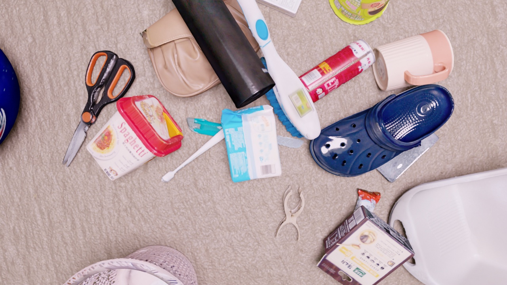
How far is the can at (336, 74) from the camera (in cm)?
63.7
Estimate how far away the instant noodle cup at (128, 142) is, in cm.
62.7
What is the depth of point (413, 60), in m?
0.567
